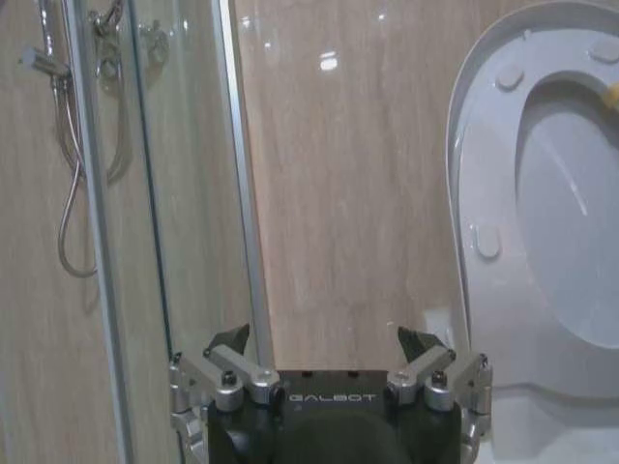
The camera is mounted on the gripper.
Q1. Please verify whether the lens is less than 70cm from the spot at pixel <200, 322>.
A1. Yes

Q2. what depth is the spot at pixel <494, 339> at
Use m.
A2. 0.430m

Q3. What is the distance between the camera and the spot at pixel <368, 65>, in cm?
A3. 84.0cm

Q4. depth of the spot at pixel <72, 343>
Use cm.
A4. 93.7cm

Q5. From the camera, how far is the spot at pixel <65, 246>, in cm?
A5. 93.4cm

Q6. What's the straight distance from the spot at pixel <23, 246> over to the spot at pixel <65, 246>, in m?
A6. 0.150m

